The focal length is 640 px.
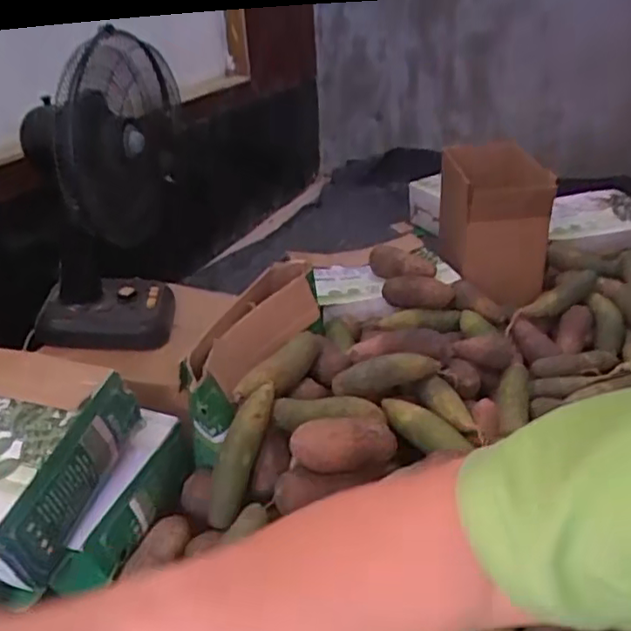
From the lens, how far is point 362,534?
287 mm

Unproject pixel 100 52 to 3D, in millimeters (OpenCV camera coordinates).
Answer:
(-329, -403, 977)

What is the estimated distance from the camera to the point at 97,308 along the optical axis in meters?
1.267

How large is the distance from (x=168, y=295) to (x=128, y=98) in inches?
15.22

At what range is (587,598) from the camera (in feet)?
0.878

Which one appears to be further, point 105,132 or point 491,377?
point 491,377

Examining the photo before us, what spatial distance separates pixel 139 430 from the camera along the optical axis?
1.003 metres

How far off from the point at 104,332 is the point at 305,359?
0.431 m

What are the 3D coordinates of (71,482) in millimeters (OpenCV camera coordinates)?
(-316, 216, 825)

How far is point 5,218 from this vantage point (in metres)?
1.331

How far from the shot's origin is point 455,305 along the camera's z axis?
4.655ft

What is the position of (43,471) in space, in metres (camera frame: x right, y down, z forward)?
(-0.337, 0.192, 0.789)

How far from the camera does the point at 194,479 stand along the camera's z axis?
105.3 cm

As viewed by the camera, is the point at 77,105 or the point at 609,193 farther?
the point at 609,193

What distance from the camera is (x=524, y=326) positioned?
138.5 centimetres

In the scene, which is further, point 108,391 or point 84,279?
point 84,279

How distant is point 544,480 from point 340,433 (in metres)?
0.633

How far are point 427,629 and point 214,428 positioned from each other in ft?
2.341

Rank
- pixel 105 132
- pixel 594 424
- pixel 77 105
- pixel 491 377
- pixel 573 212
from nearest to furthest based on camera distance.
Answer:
pixel 594 424 → pixel 77 105 → pixel 105 132 → pixel 491 377 → pixel 573 212

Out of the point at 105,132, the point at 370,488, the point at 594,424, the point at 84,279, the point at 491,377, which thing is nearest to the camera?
the point at 594,424

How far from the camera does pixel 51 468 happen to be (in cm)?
79.9

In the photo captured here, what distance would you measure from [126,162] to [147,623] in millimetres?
924

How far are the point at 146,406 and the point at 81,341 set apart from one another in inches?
9.78
